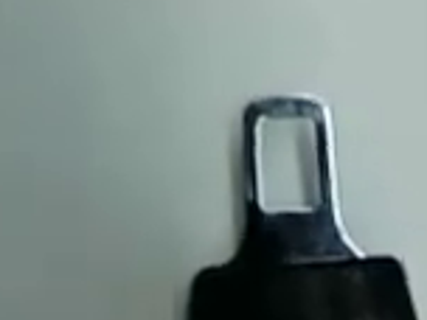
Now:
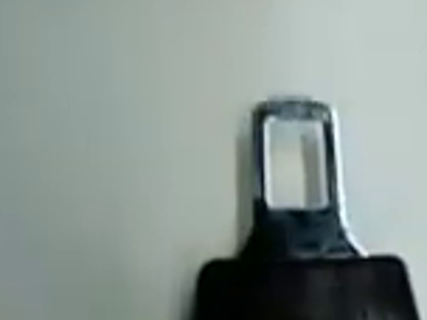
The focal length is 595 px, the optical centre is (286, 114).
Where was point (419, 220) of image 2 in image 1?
[361, 59]
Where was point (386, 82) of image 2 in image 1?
out of view
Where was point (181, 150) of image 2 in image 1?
[140, 11]
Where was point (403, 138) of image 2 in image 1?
out of view
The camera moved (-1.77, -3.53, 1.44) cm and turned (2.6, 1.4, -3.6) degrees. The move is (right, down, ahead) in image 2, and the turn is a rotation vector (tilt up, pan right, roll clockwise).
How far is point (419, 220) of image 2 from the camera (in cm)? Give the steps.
Match in image 1: (361, 59)
Lens distortion: small
Without the rotation = (361, 59) rotated by (-2.6, -1.4, 3.6) degrees = (349, 91)
Shift in y = 91 - 220 = -129 px
Pixels from centre = 91 - 114 = -23 px
Depth = (focal length * move down - pixels from centre * move ahead) / shift = (595 * (-3.53) - (-23) * 1.44) / (-129) = (-2100.35 - (-33.12)) / (-129) = -2067.23 / (-129) = 16.0 cm
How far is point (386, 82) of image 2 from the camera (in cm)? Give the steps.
Match in image 1: out of view, so can't triangulate
Depth by eye ~ 17.0 cm
